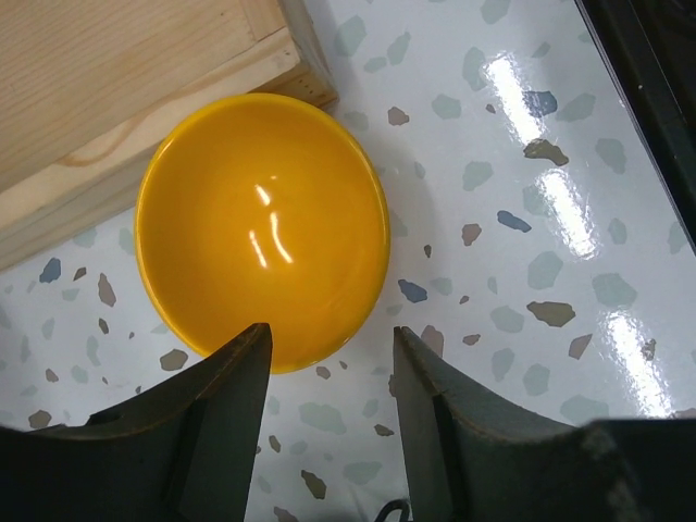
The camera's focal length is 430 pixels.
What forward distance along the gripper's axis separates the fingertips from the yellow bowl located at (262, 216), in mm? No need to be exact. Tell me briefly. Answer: About 71 mm.
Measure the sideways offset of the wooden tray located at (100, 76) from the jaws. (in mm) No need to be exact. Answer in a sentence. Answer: My estimate is 136 mm to the left.
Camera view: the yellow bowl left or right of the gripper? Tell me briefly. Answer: Left for the yellow bowl.
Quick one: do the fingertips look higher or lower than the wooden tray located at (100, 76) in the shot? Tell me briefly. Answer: In the shot, the fingertips appear lower than the wooden tray located at (100, 76).
